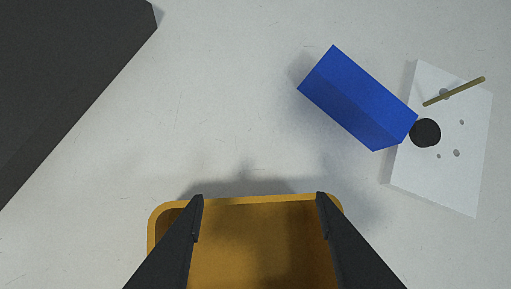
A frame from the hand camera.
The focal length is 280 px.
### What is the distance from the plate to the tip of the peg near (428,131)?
~1 centimetre

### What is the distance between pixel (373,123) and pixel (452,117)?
~12 centimetres

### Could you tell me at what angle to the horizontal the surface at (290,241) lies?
~0°

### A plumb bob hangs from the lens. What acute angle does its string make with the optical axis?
~16°

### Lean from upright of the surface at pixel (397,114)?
~90°

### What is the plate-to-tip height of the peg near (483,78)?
~6 centimetres

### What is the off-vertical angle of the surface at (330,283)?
~0°

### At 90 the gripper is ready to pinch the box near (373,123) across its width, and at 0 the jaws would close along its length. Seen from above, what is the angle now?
~40°

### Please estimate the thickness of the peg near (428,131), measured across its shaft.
~3 centimetres

